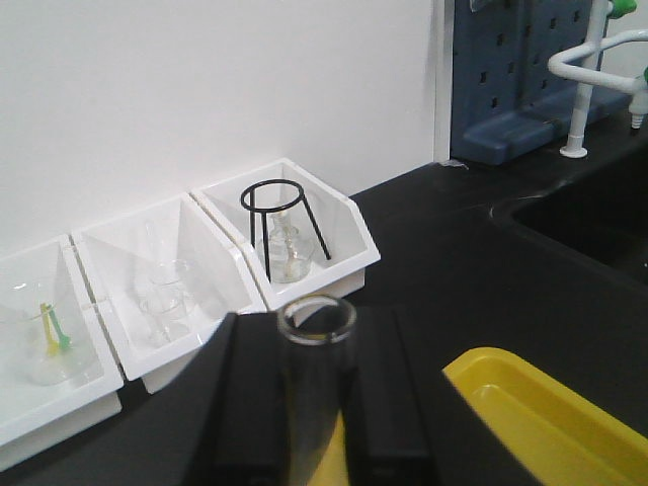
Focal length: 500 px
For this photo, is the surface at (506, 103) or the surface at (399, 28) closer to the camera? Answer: The surface at (399, 28).
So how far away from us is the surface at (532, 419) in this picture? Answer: 46.3 cm.
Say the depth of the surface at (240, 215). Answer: 65.9 cm.
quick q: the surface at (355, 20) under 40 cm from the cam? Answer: Nope.
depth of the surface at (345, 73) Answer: 74.7 cm.
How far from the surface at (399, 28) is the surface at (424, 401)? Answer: 76.6 cm.
